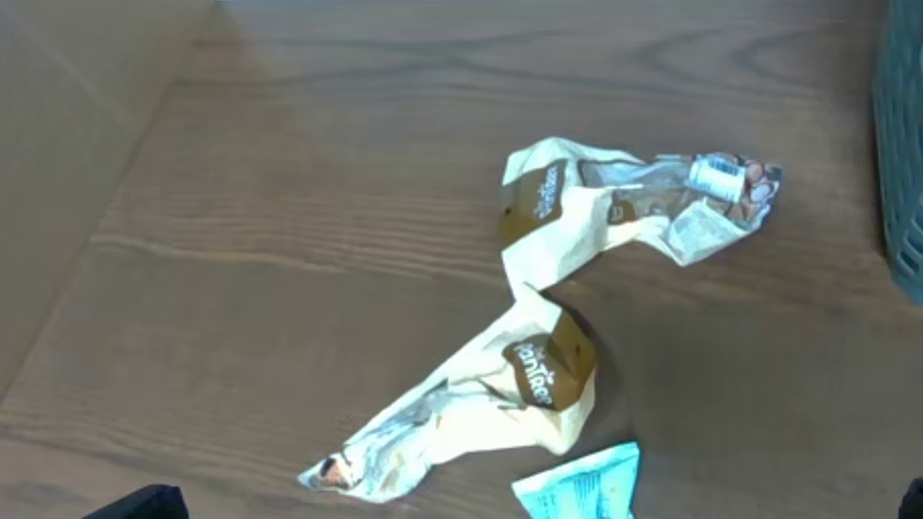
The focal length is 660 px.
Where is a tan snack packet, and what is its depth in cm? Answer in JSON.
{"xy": [508, 394], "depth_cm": 44.2}
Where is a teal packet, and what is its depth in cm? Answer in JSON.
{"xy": [575, 497], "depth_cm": 40.3}
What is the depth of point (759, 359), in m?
0.461
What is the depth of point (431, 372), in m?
0.510
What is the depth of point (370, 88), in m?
0.666
